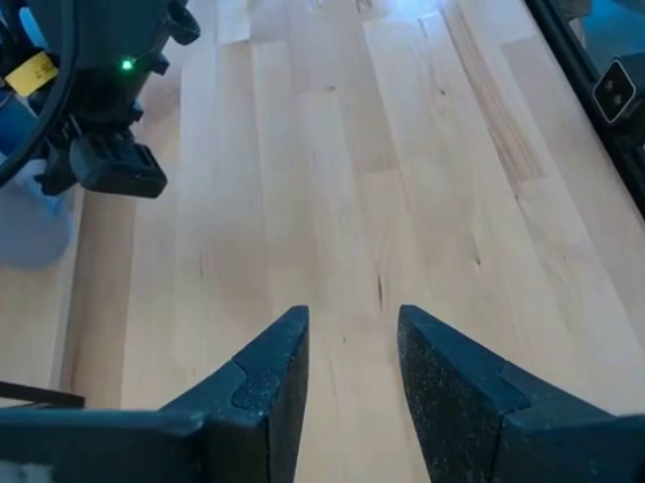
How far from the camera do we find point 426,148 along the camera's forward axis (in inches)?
17.46

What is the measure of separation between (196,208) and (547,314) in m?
0.340

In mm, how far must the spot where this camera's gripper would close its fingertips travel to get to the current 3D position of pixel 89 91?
257

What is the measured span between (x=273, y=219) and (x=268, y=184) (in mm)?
43

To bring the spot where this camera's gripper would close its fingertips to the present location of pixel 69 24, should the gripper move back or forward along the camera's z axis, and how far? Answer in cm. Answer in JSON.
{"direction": "forward", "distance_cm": 10.1}

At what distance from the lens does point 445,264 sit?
385 millimetres

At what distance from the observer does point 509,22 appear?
506mm

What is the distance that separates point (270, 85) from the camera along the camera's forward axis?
51.5 cm

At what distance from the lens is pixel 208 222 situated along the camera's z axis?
0.440 metres

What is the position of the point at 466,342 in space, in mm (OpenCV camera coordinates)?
(28, 19, 84)

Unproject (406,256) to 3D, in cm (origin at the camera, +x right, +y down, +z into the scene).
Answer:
(7.5, 1.4, 39.4)

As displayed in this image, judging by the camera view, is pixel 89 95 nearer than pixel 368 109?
Yes

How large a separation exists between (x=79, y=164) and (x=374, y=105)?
316 mm

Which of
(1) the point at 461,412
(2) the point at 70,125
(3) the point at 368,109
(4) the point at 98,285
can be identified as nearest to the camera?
(1) the point at 461,412

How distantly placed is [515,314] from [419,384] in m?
0.304

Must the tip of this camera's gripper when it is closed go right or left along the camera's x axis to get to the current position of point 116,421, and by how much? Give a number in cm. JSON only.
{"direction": "left", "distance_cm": 2.4}

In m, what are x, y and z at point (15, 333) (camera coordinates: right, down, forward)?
(-0.263, 0.079, 0.362)

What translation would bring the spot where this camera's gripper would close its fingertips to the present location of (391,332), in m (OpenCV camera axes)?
(0.050, 0.056, 0.256)

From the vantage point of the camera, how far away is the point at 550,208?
1.301 feet

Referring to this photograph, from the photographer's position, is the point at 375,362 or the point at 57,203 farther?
the point at 57,203

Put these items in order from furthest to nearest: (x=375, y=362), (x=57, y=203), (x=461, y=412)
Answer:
(x=57, y=203), (x=375, y=362), (x=461, y=412)

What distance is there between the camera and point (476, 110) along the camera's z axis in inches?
17.98

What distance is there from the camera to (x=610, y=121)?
40.4 centimetres

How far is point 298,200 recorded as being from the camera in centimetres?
43.7

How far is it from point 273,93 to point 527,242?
32.0 centimetres

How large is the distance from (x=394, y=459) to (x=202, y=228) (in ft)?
0.899

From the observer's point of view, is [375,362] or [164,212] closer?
[375,362]
